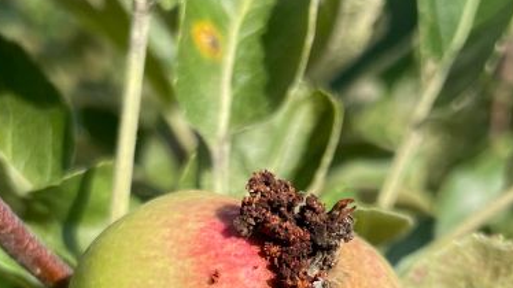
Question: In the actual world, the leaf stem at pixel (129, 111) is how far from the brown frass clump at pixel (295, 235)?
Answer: Roughly 1.8 inches

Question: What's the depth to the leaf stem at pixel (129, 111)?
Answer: Roughly 9.0 inches

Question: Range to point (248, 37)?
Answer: Roughly 9.9 inches

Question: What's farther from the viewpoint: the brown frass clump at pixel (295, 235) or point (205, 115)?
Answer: Point (205, 115)

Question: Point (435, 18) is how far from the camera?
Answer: Roughly 10.3 inches

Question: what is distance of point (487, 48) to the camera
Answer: Roughly 10.0 inches

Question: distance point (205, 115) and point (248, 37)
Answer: Roughly 0.6 inches

